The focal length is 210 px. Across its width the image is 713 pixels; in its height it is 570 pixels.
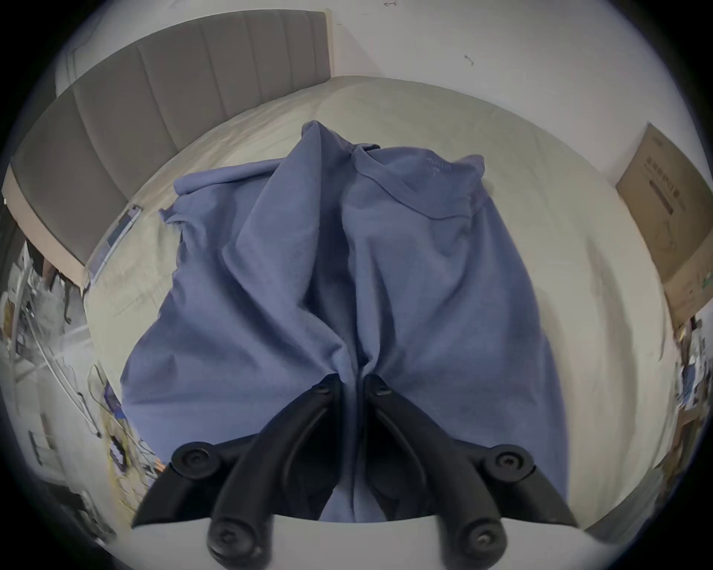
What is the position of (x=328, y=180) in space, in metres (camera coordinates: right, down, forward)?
(-0.025, -0.093, 0.171)

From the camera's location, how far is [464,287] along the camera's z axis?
5.44 inches

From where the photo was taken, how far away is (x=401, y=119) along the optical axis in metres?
0.291

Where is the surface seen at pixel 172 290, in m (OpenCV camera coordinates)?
(-0.160, 0.004, 0.137)

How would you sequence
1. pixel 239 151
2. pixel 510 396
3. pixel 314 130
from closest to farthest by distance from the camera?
1. pixel 510 396
2. pixel 314 130
3. pixel 239 151

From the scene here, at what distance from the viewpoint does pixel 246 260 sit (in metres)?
0.136

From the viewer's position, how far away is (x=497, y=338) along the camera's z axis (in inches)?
4.87

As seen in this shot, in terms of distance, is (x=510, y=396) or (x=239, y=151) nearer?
(x=510, y=396)

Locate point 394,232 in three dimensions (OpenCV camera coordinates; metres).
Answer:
(0.028, -0.039, 0.148)

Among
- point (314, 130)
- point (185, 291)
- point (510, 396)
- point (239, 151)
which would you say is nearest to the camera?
point (510, 396)

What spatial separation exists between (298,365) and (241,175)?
20.3 centimetres

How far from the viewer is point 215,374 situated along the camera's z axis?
4.55 inches

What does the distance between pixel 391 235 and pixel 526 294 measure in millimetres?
121

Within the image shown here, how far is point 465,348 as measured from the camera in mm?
122

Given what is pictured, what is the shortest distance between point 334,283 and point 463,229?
4.56 inches

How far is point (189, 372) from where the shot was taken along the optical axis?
0.115 m

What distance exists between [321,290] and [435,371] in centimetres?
8.9

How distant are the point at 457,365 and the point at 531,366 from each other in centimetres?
6.4

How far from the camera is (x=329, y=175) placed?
6.82 inches

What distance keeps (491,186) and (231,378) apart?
313 millimetres

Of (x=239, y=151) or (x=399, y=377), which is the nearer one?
(x=399, y=377)

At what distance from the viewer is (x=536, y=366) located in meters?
0.111

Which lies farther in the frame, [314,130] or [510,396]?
[314,130]
